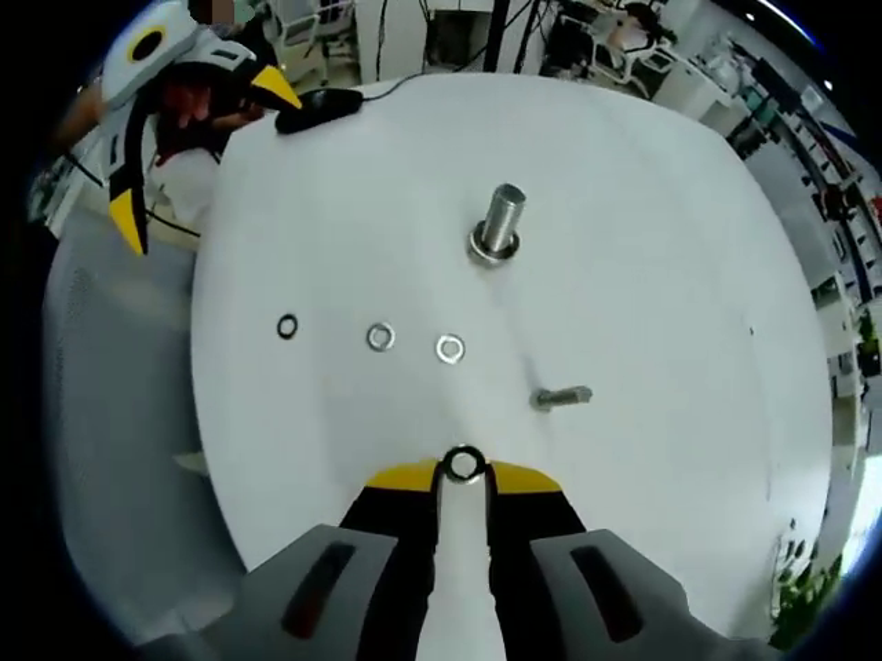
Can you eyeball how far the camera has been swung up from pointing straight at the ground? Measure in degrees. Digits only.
16
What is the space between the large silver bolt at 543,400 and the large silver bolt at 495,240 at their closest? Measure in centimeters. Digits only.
9.0
